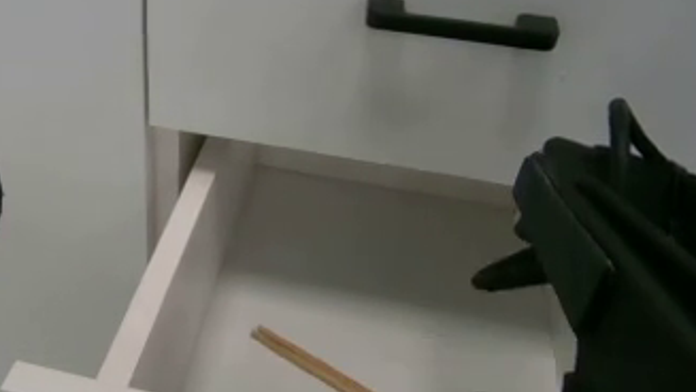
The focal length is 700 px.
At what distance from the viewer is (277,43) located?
1.411ft

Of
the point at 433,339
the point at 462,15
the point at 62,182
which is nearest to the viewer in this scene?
the point at 462,15

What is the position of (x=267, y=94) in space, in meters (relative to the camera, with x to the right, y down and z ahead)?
(-0.053, -0.064, 0.449)

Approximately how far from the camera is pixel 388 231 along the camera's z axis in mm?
675

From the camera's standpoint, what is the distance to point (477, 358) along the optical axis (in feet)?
1.93

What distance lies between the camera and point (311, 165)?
0.71 metres

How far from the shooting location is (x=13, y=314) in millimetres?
581

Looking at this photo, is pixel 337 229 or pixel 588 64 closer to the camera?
pixel 588 64

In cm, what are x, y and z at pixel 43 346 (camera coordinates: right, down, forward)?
(-27.9, 13.8, 60.1)

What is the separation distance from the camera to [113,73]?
0.45m

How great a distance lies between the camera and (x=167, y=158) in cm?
48.6

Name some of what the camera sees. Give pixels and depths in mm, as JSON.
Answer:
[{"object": "drawer", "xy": [173, 286], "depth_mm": 425}, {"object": "chopsticks", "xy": [341, 384], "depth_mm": 541}]

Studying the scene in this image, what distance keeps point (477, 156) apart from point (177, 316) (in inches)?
8.65

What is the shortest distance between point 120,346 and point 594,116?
307 millimetres

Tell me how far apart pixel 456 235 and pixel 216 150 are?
27.4 cm

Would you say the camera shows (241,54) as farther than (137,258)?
No

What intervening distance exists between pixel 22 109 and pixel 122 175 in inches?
3.31

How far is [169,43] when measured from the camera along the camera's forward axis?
1.419 feet
